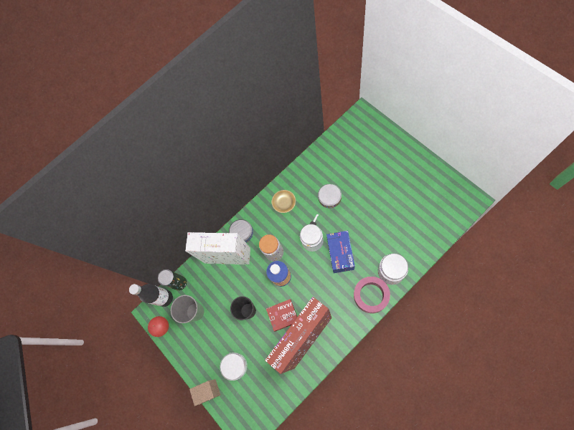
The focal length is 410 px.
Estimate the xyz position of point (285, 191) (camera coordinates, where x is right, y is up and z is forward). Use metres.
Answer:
(-0.004, 0.086, 1.510)

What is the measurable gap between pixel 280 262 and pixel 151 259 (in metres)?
0.798

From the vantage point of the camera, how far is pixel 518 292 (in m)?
1.882

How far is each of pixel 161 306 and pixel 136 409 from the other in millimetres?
824

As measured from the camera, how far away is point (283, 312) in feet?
4.481

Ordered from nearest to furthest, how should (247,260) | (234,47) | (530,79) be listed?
(530,79) → (234,47) → (247,260)

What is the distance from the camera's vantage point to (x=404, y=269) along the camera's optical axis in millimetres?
1286

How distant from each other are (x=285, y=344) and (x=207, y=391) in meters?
0.395

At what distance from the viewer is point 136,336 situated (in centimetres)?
204.3

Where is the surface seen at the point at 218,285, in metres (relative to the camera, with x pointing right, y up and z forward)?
(-0.242, -0.250, 1.450)

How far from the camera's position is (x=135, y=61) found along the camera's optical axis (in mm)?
2589

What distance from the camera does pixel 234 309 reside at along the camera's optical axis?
4.433 feet

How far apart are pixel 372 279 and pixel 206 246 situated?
0.546 metres

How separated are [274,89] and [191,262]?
745 millimetres

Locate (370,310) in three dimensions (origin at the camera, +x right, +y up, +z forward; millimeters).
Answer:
(267, -306, 1312)

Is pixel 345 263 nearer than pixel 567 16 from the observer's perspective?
Yes

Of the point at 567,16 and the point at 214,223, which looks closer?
the point at 214,223

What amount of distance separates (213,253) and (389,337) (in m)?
1.022

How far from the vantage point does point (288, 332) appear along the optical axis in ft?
3.453

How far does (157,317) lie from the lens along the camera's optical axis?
1389 mm

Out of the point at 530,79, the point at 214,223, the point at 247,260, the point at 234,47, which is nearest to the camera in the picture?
the point at 530,79

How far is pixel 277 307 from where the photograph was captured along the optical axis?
137.4 centimetres

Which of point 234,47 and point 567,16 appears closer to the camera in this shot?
point 234,47
